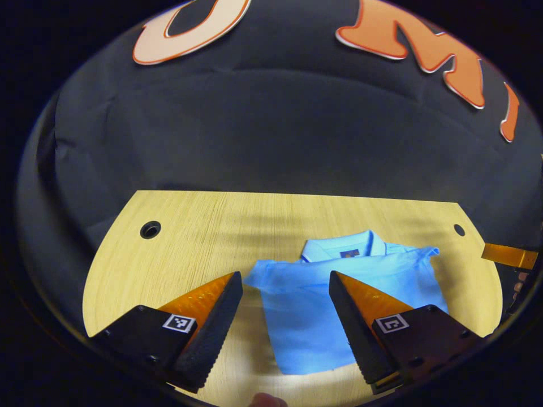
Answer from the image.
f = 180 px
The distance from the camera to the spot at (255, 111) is 28.6 centimeters.
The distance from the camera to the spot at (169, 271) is 27.3 centimeters.
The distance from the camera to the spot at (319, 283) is 25.8 centimeters.
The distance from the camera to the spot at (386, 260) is 28.5 centimeters.
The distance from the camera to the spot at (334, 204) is 43.5 centimeters.
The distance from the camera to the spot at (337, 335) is 18.0 centimeters.
